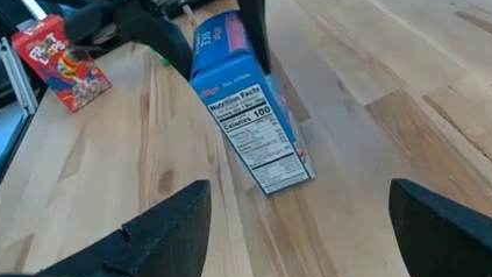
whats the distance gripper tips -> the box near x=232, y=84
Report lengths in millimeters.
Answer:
135
